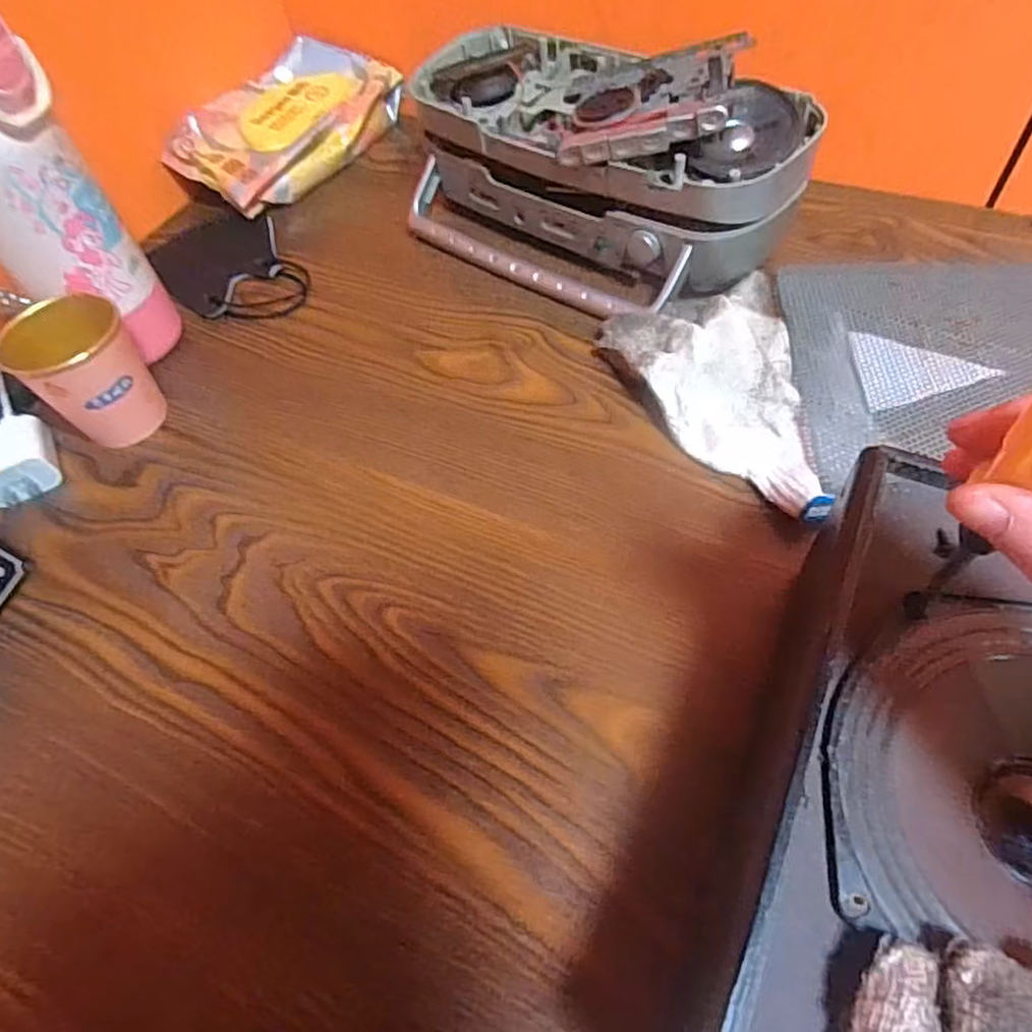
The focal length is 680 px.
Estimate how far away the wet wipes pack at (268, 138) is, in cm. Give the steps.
Edges: (199, 185), (378, 60)
Actual size ~ 18.7 cm
Size in the image = sqrt((378 - 199)**2 + (185 - 60)**2) = 218 px
Depth = focal length * actual size / size in the image = 680 * 18.7 / 218 = 58.3 cm
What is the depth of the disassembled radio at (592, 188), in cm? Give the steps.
Edges: (421, 129), (826, 129)
Actual size ~ 27.8 cm
Size in the image = 826 - 421 = 405 px
Depth = focal length * actual size / size in the image = 680 * 27.8 / 405 = 46.7 cm
